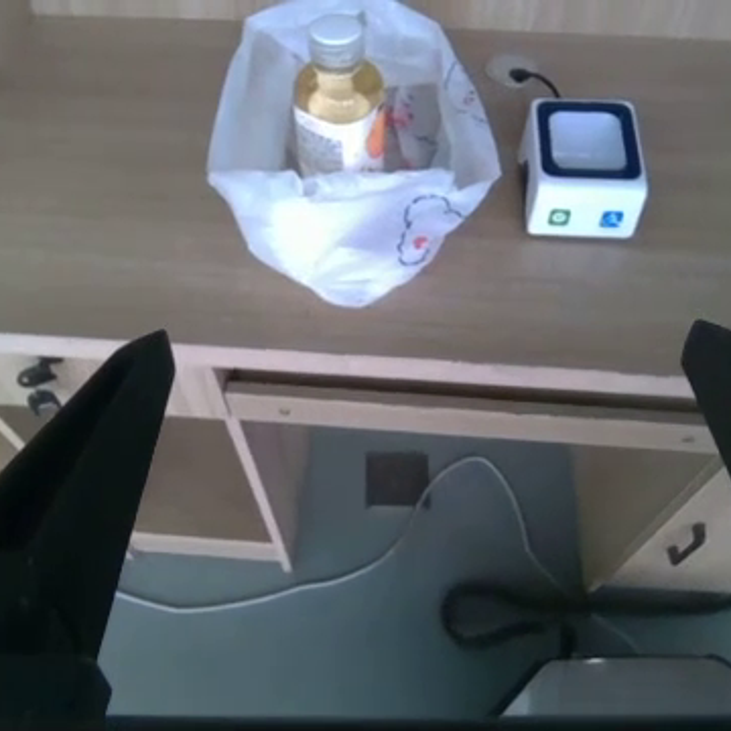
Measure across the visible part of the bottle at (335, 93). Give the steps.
Real size: about 6.5 cm
Endpoints: (296, 96), (383, 91)
Size in pixels = sqrt((383 - 296)^2 + (96 - 91)^2) = 87 px
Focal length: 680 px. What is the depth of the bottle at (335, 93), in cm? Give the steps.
Depth = focal length * real size / size in pixels = 680 * 6.5 / 87 = 50.8 cm
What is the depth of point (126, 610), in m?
1.15
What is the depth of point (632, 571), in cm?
98.0
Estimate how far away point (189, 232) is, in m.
0.61
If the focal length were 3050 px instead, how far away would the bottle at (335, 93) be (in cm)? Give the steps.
Depth = focal length * real size / size in pixels = 3050 * 6.5 / 87 = 227.9 cm
